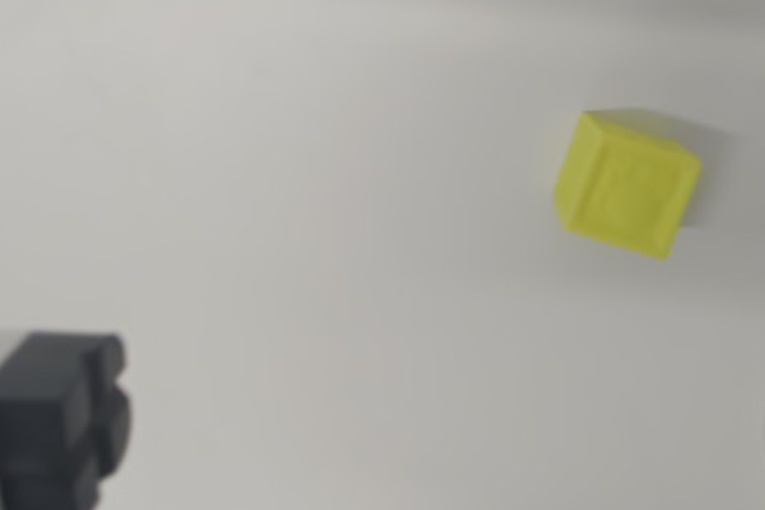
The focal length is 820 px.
How wide does the hand have to open to take the yellow cube located at [625, 188]?

I'd estimate 6.9 centimeters.

